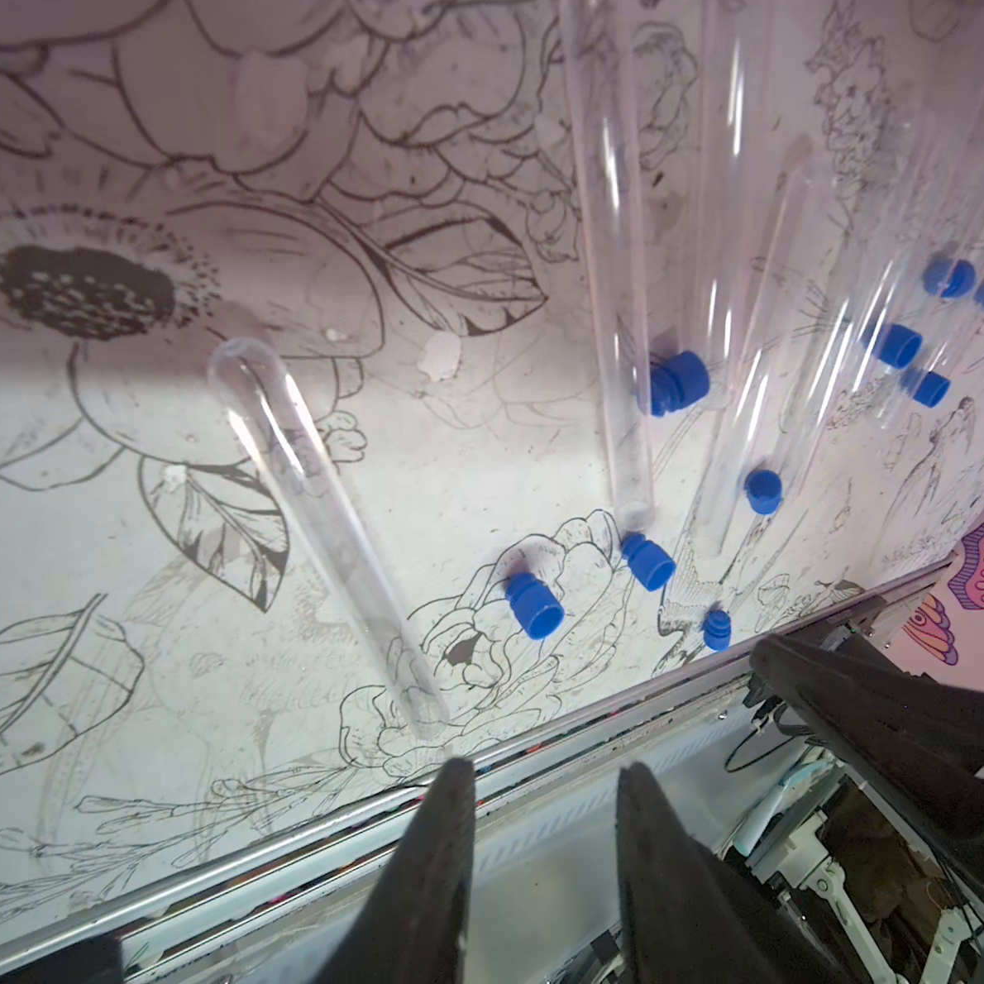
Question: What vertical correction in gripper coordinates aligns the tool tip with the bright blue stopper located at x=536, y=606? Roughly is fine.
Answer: It's 35 mm down.

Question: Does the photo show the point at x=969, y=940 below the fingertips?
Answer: Yes.

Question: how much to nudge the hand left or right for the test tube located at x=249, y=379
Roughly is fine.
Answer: Roughly 62 mm to the left.

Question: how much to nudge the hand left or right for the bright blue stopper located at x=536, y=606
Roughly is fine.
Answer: That's 5 mm to the left.

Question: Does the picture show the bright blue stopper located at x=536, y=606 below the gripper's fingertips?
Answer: No.

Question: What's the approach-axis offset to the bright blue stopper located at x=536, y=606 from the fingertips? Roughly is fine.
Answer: 90 mm or so.

